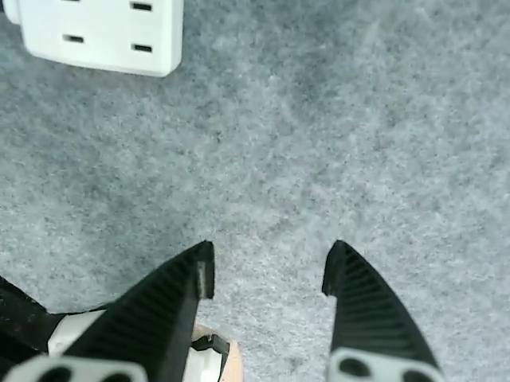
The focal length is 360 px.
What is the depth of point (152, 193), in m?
0.171
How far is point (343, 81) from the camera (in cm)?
14.1
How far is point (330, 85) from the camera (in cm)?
14.2
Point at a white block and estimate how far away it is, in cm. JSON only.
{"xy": [104, 33], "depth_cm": 11.6}
